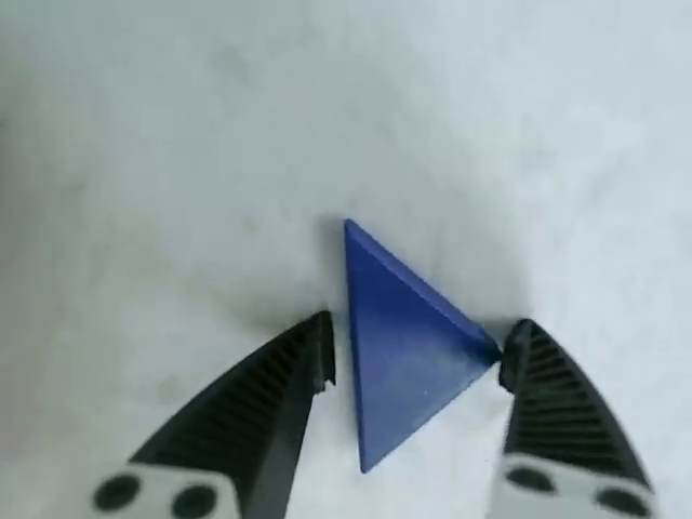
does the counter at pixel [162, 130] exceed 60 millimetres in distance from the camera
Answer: Yes.
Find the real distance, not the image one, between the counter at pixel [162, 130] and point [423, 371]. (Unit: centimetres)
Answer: 7.8
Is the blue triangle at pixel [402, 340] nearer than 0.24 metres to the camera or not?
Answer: Yes.
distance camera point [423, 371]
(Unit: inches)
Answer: 4.6
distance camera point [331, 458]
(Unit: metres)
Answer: 0.134
